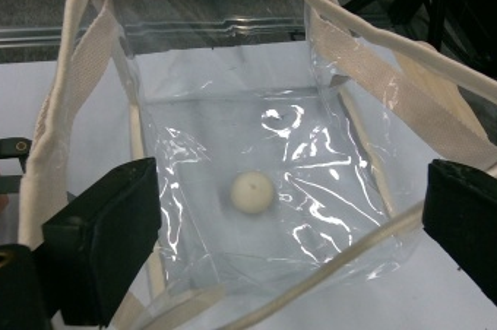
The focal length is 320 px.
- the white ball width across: 4.2cm
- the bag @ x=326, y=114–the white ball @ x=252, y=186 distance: 12.9cm
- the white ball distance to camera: 31.3cm
